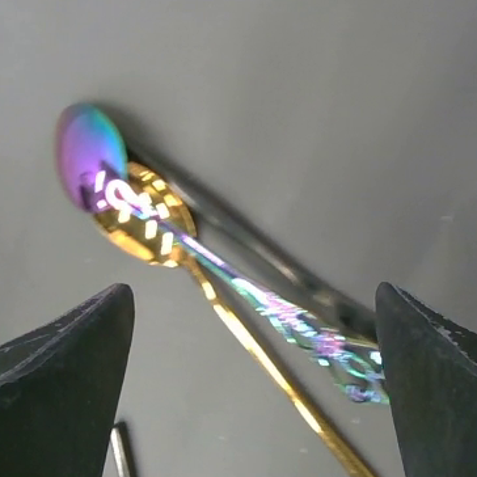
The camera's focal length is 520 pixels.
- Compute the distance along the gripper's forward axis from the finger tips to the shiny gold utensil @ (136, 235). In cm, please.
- 5.9 centimeters.
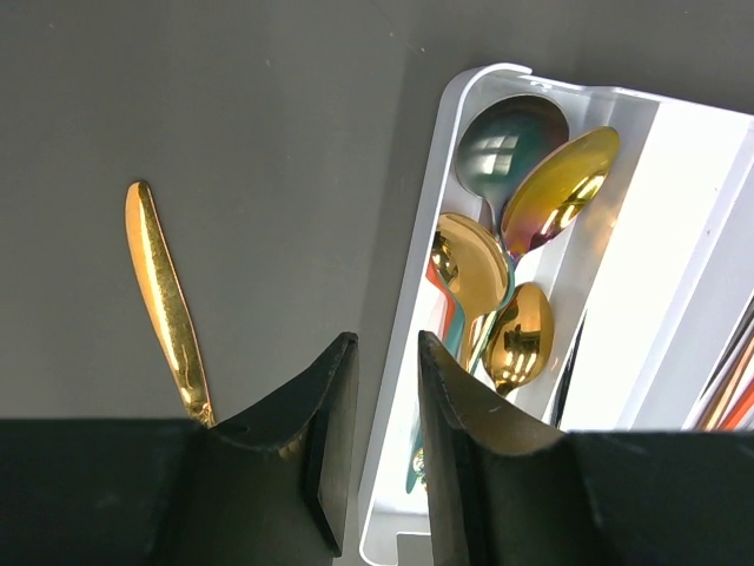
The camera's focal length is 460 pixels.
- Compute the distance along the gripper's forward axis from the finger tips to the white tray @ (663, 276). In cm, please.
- 7.9 centimeters.
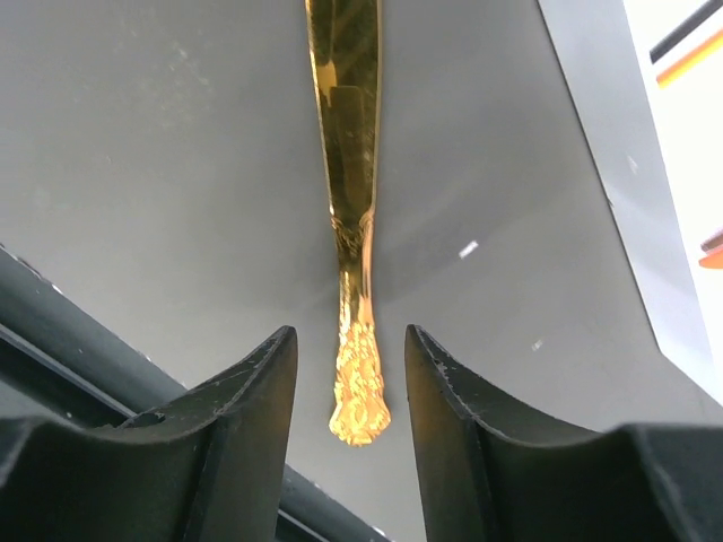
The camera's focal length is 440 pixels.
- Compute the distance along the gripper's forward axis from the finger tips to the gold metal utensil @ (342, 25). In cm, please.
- 4.5 centimeters.
